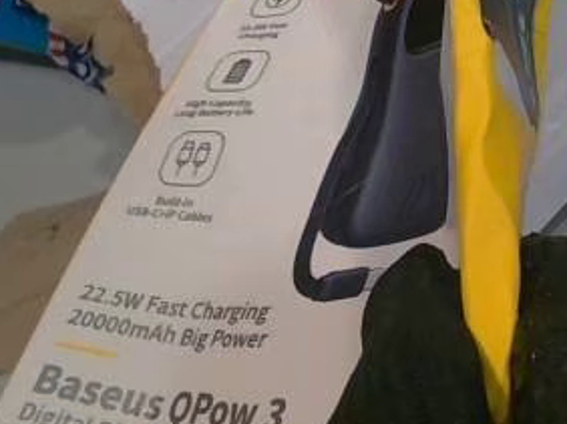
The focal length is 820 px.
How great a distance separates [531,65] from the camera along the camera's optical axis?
10.5 centimetres

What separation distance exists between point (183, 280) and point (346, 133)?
3.8cm

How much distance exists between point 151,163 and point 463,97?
0.10 metres

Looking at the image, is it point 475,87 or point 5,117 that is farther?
point 5,117

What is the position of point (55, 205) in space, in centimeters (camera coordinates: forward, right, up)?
(27.2, -7.0, 0.2)

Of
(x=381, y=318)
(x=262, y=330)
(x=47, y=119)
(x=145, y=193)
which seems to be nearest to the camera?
(x=381, y=318)

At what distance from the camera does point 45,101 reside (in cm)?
32.9

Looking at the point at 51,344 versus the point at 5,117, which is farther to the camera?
the point at 5,117

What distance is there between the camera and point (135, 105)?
273mm

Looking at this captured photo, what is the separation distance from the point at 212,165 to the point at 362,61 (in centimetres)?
3.5

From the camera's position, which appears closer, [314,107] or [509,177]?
[509,177]

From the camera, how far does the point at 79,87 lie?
1.075ft

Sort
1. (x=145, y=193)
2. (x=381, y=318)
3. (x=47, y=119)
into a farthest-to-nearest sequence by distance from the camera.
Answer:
1. (x=47, y=119)
2. (x=145, y=193)
3. (x=381, y=318)

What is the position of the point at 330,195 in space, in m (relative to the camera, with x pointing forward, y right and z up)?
(0.138, 0.008, 0.003)

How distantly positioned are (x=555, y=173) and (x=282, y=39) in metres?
0.07

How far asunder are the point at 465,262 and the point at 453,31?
0.100 feet

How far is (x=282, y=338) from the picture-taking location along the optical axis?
0.13 meters

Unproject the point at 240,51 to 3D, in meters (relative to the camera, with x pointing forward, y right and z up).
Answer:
(0.180, -0.009, 0.034)

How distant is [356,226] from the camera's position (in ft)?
0.42

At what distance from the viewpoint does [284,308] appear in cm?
12.9

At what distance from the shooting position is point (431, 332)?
7.3 centimetres

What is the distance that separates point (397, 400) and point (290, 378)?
0.06 m

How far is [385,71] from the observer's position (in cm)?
14.4
